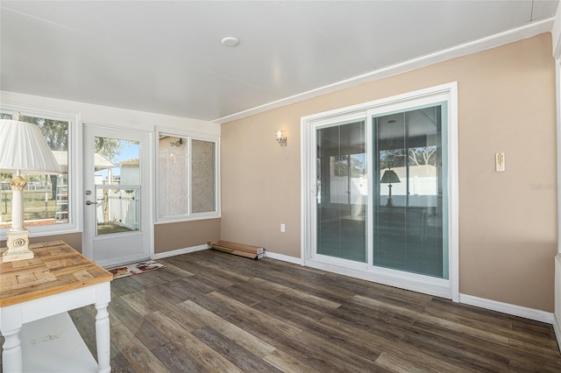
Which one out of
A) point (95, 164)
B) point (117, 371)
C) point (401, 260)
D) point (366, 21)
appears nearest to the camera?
point (117, 371)

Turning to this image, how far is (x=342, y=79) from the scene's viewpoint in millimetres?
3314

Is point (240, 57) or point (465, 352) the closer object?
point (465, 352)

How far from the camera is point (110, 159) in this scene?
425cm

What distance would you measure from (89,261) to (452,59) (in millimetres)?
3490

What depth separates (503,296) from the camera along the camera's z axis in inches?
97.6

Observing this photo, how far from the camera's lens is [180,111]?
4582 mm

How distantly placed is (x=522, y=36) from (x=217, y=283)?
3814 millimetres

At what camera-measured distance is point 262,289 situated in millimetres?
3162

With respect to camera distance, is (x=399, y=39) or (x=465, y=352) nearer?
(x=465, y=352)

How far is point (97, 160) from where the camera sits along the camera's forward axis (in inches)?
163

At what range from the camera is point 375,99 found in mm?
3273

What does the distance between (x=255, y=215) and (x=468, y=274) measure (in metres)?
3.03

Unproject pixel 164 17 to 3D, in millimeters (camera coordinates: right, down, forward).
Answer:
(-847, -1237, 2055)

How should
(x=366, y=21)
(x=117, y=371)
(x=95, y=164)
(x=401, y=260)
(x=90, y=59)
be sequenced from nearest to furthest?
(x=117, y=371) < (x=366, y=21) < (x=90, y=59) < (x=401, y=260) < (x=95, y=164)

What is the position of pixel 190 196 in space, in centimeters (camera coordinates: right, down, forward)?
(-161, 18, 506)

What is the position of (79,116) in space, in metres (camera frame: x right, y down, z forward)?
(-2.79, -0.98, 3.91)

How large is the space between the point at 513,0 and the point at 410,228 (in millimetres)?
2104

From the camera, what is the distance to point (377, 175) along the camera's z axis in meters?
3.34

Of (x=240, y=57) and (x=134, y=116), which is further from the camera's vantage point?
(x=134, y=116)

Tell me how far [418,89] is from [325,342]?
8.50ft

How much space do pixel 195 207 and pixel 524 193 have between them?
4535mm

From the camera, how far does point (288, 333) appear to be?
223 centimetres
